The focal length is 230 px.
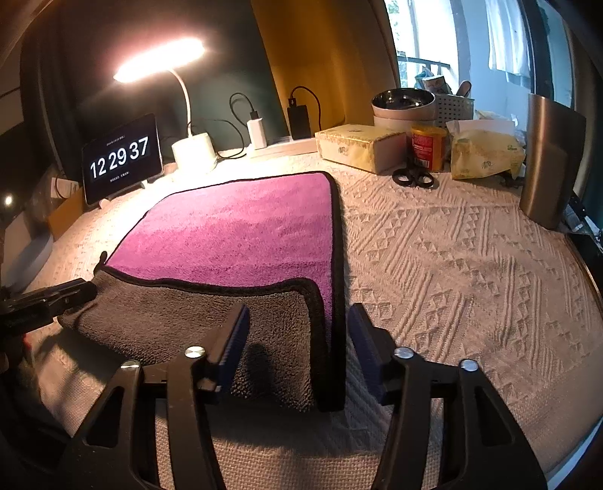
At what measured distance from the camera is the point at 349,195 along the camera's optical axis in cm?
26.6

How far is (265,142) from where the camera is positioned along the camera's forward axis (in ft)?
1.352

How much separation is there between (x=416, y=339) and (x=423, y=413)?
0.084 m

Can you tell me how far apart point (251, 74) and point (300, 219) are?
1.242ft

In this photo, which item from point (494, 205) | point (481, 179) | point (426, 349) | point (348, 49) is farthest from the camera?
point (348, 49)

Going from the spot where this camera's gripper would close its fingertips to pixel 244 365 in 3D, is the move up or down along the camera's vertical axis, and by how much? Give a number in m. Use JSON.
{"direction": "down", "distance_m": 0.026}

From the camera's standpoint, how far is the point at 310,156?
0.401 m

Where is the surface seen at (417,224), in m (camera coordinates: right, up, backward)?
(0.115, 0.021, -0.203)

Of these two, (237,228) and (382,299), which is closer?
(382,299)

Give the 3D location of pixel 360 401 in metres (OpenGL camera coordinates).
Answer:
(0.033, -0.082, -0.099)

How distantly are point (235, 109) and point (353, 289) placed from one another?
0.461 metres

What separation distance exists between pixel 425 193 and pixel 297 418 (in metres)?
0.262

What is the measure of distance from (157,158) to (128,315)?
0.445 m

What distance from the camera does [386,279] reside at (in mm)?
161

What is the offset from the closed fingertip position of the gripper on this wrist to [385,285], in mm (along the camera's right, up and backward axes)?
(62, 9, -28)

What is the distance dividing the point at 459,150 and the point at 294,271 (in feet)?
0.897

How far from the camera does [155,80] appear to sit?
0.372m

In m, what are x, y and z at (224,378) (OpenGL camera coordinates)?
(-0.026, -0.047, -0.070)

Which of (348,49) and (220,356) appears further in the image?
(348,49)

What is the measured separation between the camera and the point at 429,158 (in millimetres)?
282

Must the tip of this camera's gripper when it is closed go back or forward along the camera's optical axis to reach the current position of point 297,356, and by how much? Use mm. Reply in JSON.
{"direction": "back", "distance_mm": 21}

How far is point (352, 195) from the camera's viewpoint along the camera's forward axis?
264mm

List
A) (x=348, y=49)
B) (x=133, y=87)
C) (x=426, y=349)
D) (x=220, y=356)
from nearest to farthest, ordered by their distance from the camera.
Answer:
(x=220, y=356), (x=426, y=349), (x=348, y=49), (x=133, y=87)

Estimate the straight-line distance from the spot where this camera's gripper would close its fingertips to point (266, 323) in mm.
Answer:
21

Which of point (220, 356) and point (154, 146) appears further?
point (154, 146)

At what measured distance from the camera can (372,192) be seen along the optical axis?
26.5 centimetres

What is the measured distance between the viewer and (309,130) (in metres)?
0.410
